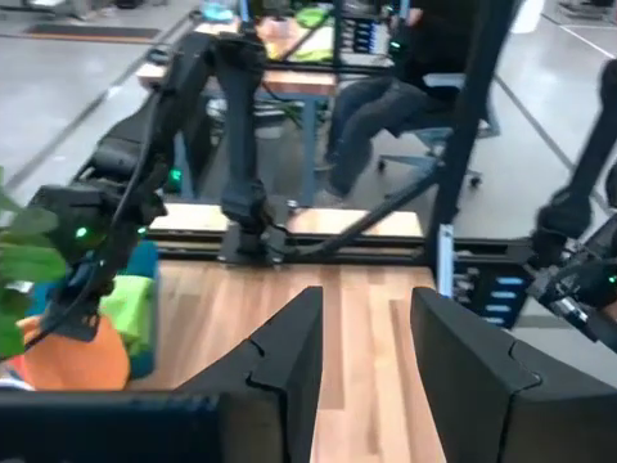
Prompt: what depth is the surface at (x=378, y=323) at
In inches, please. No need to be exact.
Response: 29 inches

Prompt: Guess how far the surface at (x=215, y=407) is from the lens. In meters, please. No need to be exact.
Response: 0.03 meters

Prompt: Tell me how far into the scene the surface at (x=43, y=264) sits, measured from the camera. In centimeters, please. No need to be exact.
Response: 32 centimeters

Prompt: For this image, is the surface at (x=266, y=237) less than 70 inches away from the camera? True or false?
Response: True

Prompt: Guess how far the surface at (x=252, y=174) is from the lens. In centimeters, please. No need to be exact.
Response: 73 centimeters

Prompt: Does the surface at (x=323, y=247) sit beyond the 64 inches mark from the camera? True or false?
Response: False

